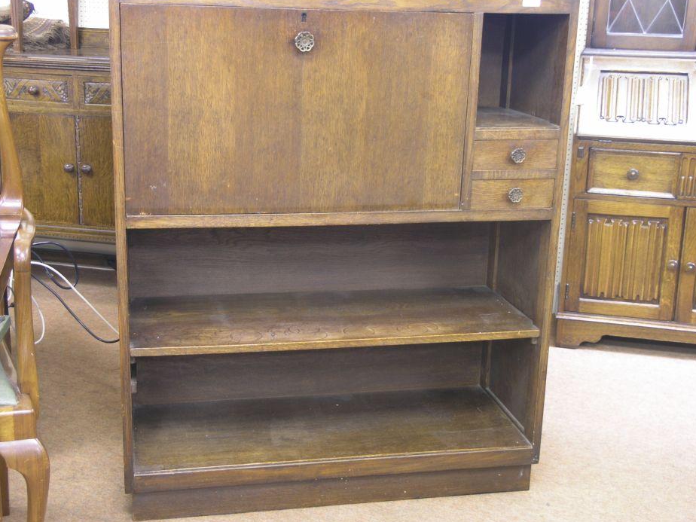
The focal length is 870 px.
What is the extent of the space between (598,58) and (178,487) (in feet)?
7.01

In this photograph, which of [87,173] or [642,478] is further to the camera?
[87,173]

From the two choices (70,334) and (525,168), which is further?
(70,334)

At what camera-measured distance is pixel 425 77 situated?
80.1 inches

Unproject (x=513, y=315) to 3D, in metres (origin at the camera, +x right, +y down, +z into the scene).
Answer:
(0.44, 0.15, 2.33)

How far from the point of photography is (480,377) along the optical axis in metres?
2.63

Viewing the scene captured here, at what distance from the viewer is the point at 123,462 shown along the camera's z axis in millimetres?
2385

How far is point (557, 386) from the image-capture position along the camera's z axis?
302 centimetres

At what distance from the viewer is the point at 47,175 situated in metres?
3.80

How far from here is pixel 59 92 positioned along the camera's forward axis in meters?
3.68

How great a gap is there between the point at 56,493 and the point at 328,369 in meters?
0.80

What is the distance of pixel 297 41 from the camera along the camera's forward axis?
1.94 metres

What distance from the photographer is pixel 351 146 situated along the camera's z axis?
204 centimetres

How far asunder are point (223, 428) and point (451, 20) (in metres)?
1.19

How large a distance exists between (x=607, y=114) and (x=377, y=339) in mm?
1527

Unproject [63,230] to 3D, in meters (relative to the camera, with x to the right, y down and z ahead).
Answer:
(-1.27, -0.14, 3.85)

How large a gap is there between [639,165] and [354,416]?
4.93ft

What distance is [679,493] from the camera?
2352 millimetres

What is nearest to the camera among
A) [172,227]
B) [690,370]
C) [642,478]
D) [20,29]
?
[172,227]

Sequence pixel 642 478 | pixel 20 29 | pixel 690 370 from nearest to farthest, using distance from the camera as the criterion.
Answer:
1. pixel 642 478
2. pixel 690 370
3. pixel 20 29

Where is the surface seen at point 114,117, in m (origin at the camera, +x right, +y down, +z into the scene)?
(-0.51, -0.32, 1.90)

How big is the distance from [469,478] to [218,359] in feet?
2.50

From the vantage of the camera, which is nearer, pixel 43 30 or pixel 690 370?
pixel 690 370
